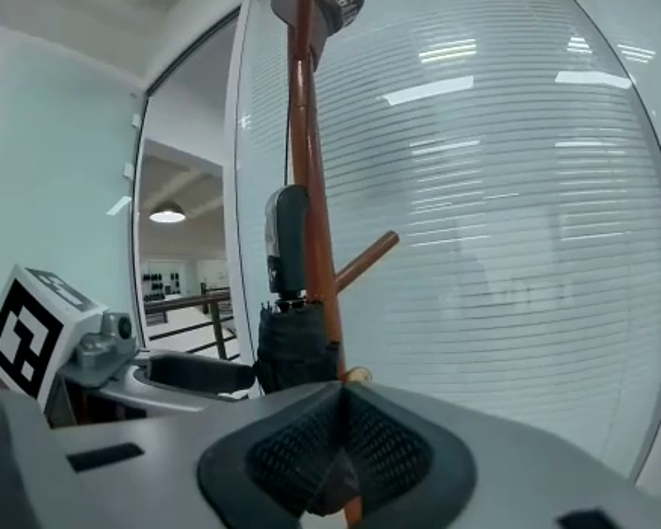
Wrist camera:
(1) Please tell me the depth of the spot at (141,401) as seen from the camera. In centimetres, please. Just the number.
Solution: 10.4
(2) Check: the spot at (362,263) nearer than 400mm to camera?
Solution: yes
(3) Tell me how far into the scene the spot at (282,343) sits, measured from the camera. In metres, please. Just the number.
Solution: 0.173
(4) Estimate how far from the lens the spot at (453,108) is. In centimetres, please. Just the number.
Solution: 38.4
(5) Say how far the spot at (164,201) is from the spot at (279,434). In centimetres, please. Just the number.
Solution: 409.5
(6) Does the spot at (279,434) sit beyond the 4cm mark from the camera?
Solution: yes
